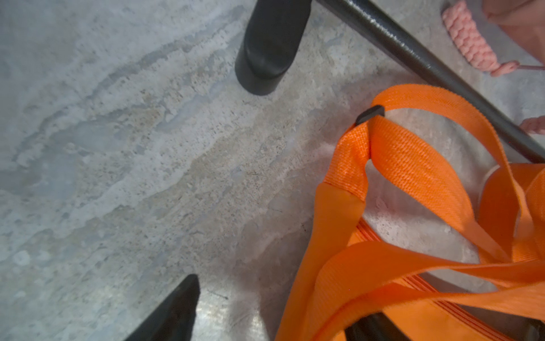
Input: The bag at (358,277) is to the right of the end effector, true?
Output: Yes.
